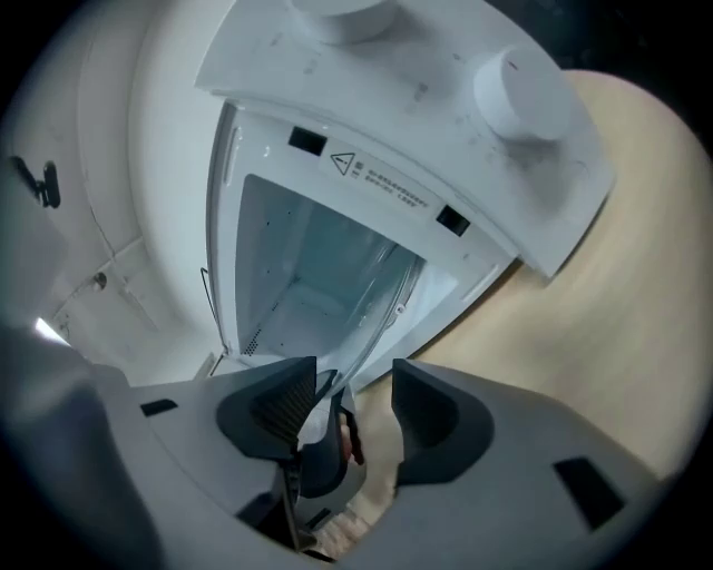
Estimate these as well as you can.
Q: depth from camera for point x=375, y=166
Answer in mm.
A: 85 millimeters
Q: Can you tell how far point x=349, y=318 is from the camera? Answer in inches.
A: 16.3 inches
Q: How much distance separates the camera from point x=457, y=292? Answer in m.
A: 0.127 meters
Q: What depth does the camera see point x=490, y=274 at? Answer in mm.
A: 114 millimeters
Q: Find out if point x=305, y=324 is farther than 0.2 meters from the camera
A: yep
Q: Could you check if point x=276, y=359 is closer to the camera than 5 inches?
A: nope
